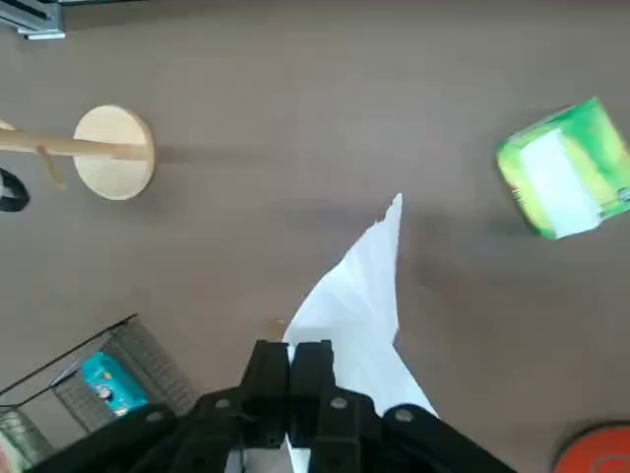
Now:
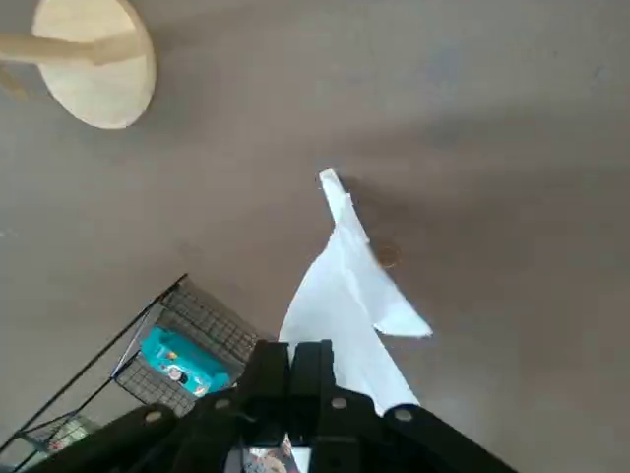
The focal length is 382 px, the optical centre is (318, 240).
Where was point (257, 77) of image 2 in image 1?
[218, 193]
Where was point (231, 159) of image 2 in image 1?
[189, 240]
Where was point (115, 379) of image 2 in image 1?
[53, 388]
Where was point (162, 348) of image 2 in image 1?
[101, 369]
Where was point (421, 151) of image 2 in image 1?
[314, 265]
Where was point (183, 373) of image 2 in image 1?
[111, 393]
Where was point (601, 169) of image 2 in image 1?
[420, 303]
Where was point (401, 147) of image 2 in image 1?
[301, 259]
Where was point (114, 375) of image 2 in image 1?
[54, 385]
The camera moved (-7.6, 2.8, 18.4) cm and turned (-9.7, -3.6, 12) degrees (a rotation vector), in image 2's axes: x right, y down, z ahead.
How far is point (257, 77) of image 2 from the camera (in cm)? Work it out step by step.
In image 1: (218, 193)
Lens distortion: small
Corrected for the turn = (218, 193) rotated by (9.7, 3.6, -12) degrees = (226, 147)
Disparity in y = 147 - 77 = 70 px
Pixels from centre = 147 - 240 = -93 px
Depth = (focal length * move down - pixels from centre * move ahead) / disparity = (382 * 2.8 - (-93) * 18.4) / 70 = (1069.6 - (-1711.2)) / 70 = 2780.8 / 70 = 39.7 cm
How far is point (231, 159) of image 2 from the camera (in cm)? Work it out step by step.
In image 1: (189, 240)
Lens distortion: small
Corrected for the turn = (189, 240) rotated by (9.7, 3.6, -12) degrees = (210, 200)
Disparity in y = 200 - 159 = 41 px
Pixels from centre = 200 - 240 = -40 px
Depth = (focal length * move down - pixels from centre * move ahead) / disparity = (382 * 2.8 - (-40) * 18.4) / 41 = (1069.6 - (-736)) / 41 = 1805.6 / 41 = 44.0 cm
